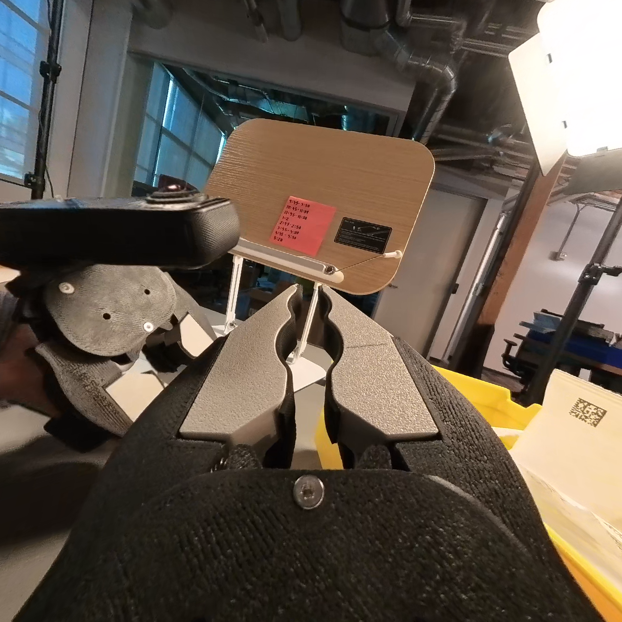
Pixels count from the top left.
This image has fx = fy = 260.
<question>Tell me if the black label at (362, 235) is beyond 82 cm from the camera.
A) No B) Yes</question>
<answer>A)</answer>
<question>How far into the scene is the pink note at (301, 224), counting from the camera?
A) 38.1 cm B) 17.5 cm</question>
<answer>A)</answer>
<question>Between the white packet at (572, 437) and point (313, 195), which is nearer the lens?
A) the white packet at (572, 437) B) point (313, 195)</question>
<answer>A)</answer>
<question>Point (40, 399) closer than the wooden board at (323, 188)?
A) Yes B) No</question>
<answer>A)</answer>
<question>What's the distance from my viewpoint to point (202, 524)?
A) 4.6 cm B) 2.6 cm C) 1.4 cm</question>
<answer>A)</answer>
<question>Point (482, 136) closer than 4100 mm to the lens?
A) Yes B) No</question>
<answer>A)</answer>
